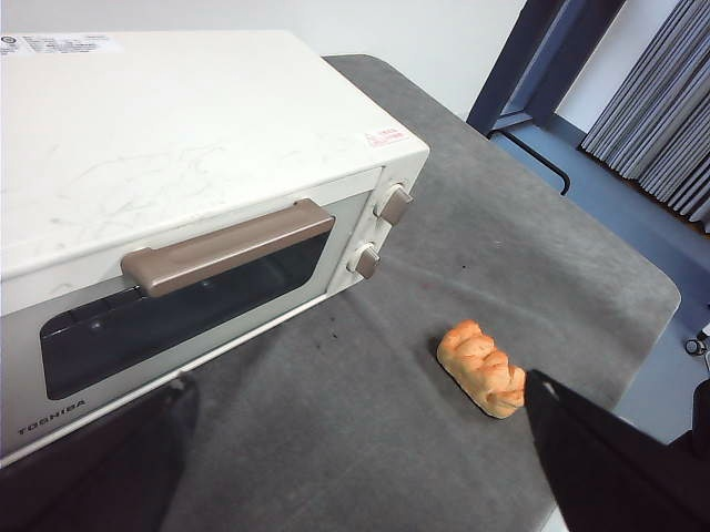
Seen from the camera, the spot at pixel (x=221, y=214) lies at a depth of 29.6 cm.
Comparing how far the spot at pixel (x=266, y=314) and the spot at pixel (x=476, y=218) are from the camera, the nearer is the spot at pixel (x=266, y=314).
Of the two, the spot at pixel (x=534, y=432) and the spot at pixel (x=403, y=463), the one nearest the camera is the spot at pixel (x=534, y=432).
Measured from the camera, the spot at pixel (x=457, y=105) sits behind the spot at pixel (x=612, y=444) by 162.2 cm.
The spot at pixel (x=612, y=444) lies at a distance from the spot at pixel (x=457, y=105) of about 174.2 cm.
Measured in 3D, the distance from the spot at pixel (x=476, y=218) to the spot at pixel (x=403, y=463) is 45.2 cm.
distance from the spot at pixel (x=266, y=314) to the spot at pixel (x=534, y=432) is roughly 36.7 cm
